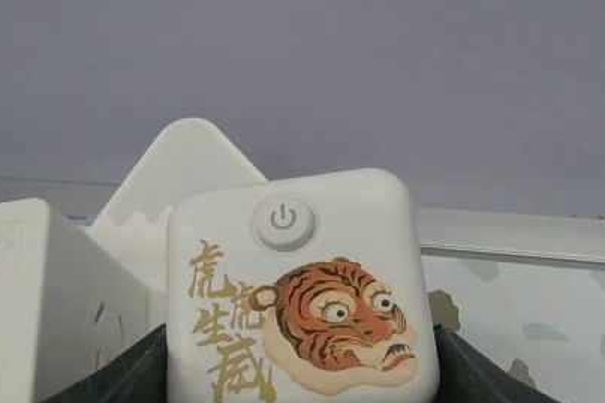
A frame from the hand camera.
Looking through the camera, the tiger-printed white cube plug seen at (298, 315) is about 4.8 inches away.
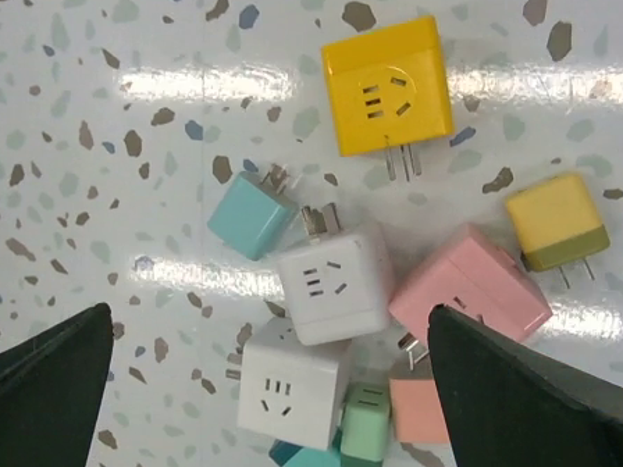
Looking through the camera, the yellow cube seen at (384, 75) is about 10.7 inches away.
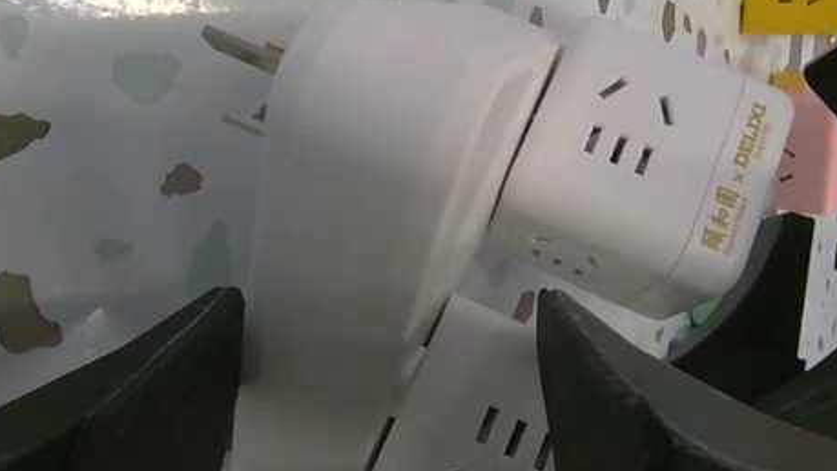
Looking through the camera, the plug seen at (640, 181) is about 6.2 inches away.
